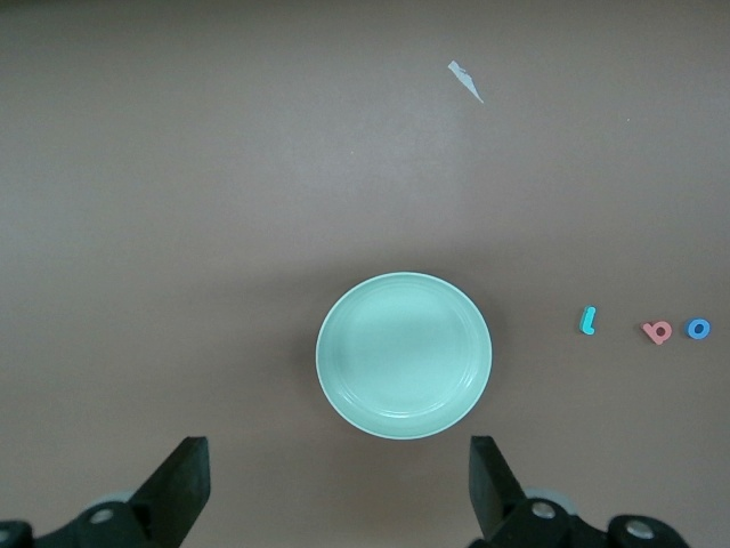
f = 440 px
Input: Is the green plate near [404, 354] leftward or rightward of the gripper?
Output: right
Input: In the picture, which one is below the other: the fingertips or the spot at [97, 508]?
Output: the spot at [97, 508]
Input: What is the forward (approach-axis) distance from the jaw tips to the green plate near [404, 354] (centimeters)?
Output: 34.8 centimeters
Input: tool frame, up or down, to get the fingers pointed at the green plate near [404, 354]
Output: down
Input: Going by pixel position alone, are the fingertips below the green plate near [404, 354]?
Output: yes
